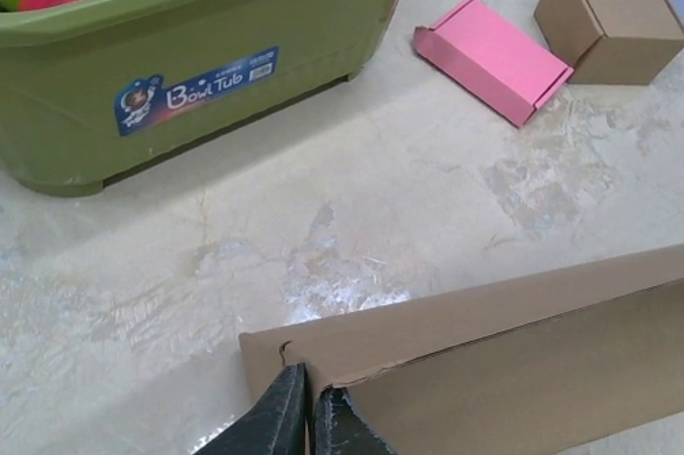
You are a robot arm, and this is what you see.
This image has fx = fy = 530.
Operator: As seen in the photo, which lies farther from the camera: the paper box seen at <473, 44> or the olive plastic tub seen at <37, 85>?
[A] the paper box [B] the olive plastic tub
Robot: [A] the paper box
